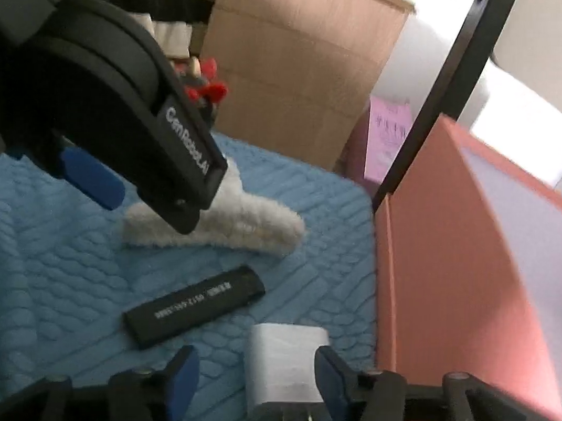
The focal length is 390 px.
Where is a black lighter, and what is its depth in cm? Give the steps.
Position in the image: (194, 312)
Endpoints: (185, 286), (202, 325)
Apparent span = sqrt((202 - 185)^2 + (325 - 286)^2) = 43 px
Real span: about 2.5 cm
Distance from the camera = focal length * real span / apparent span = 390 * 2.5 / 43 = 22.7 cm
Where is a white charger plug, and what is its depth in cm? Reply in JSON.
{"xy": [286, 373], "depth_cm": 18.0}
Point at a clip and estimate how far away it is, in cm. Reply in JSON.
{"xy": [251, 223], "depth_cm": 24.1}
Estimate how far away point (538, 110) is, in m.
0.672
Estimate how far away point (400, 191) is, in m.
0.311
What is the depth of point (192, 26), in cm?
78.9
